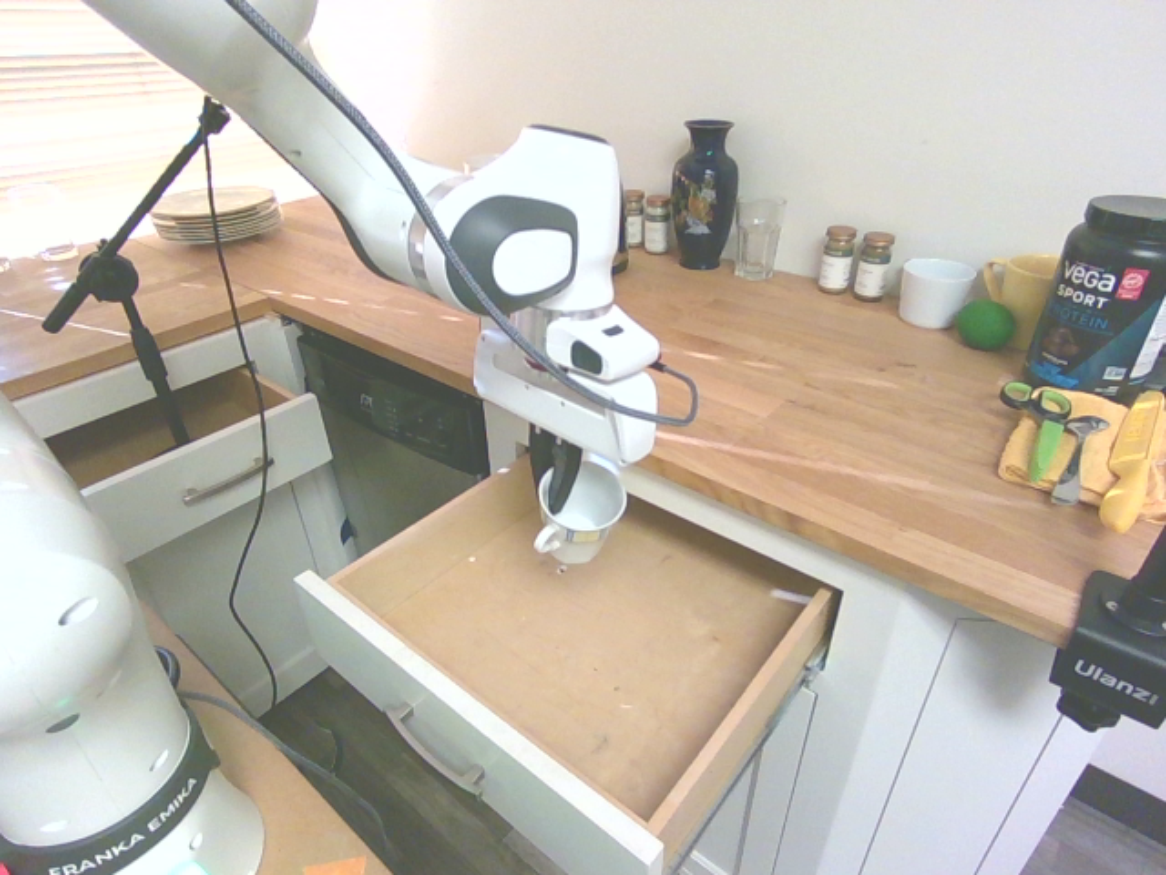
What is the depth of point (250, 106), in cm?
42.0
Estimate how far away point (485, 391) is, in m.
0.695
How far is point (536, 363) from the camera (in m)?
0.613
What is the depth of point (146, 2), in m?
0.314
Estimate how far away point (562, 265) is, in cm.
51.8
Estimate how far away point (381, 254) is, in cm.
54.2
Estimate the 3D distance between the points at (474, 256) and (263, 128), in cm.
15.4
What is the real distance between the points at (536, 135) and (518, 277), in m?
0.111
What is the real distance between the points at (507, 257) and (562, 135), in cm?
10.6
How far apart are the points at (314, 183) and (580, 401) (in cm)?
26.3
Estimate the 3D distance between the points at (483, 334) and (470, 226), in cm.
20.3
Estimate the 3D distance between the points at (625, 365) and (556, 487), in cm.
17.0
